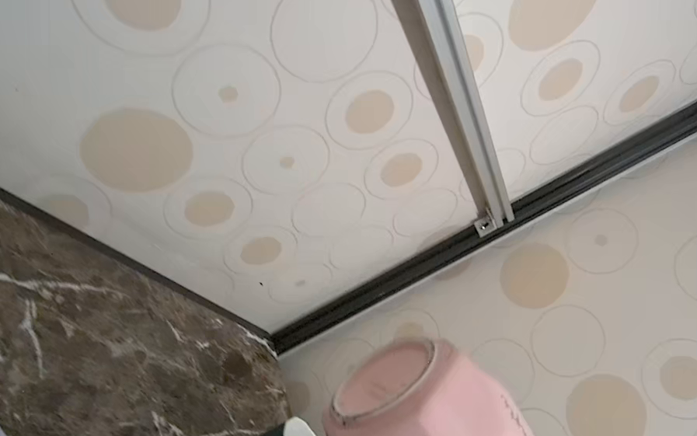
From the spot at pixel (175, 54), how far is the spot at pixel (324, 99), in inches? Answer in JSON. Answer: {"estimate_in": 6.0}
What's the camera depth reading for the spot at pixel (214, 38), in inches? Answer in JSON. Answer: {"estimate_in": 20.1}
Estimate how far from the lens the spot at pixel (19, 369) is. In inches, please. Answer in JSON. Answer: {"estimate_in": 16.6}
How far is the spot at pixel (175, 54) from me, looking through this camera, in inches? Answer in JSON. Answer: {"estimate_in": 20.2}
The spot at pixel (19, 369) is how far from the spot at pixel (319, 379), in inches? Answer in JSON. Answer: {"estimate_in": 20.6}
Between the spot at pixel (387, 434) and the spot at pixel (319, 379), which is further from where the shot was taken? Answer in JSON. Answer: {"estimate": "spot at pixel (319, 379)"}
Is it more than 20 inches from the camera to the spot at pixel (195, 174)? Answer in JSON. Answer: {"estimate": true}
